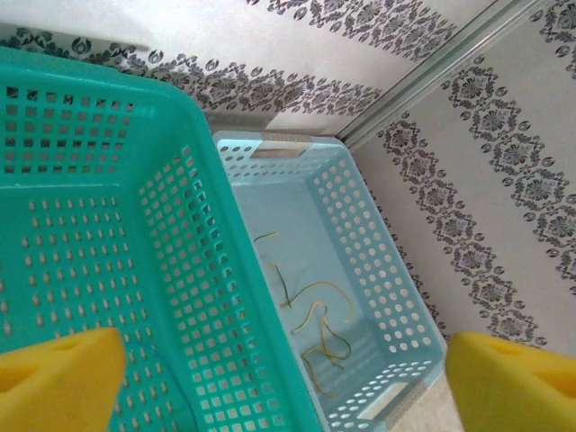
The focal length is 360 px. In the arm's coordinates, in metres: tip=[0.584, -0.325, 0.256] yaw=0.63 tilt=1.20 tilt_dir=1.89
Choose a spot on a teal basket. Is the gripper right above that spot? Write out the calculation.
Teal basket: pixel (108, 225)
Where the gripper would land: (79, 426)
Offset right in the picture ≈ -0.027 m (measured parallel to the ground, though from here the point appears right of the landing spot)
Offset up in the picture ≈ 0.150 m
Picture right, in the arm's axes = (cos(yaw), sin(yaw)) = (cos(0.63), sin(0.63)) = (0.808, 0.589)
Picture up, in the arm's axes = (-sin(yaw), cos(yaw)) = (-0.589, 0.808)
Move = offset right * picture right + offset up * picture up = -0.027 * (0.808, 0.589) + 0.150 * (-0.589, 0.808) = (-0.110, 0.105) m
Target = tip + move = (0.584, -0.325) + (-0.110, 0.105) = (0.474, -0.220) m
Distance to move = sqrt((-0.110)^2 + 0.105^2) = 0.152 m
Lined up (within 0.02 m)? 0.152 >= 0.02, so no
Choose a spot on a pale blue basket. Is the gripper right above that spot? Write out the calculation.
Pale blue basket: pixel (379, 261)
Where the gripper would land: (79, 426)
Offset right in the picture ≈ 0.270 m
Offset up in the picture ≈ 0.192 m
Picture right, in the arm's axes = (cos(yaw), sin(yaw)) = (cos(0.63), sin(0.63)) = (0.808, 0.589)
Picture up, in the arm's axes = (-sin(yaw), cos(yaw)) = (-0.589, 0.808)
Move = offset right * picture right + offset up * picture up = 0.270 * (0.808, 0.589) + 0.192 * (-0.589, 0.808) = (0.105, 0.314) m
Target = tip + move = (0.584, -0.325) + (0.105, 0.314) = (0.689, -0.011) m
Distance to move = sqrt(0.105^2 + 0.314^2) = 0.331 m
Lined up (within 0.02 m)? 0.331 >= 0.02, so no
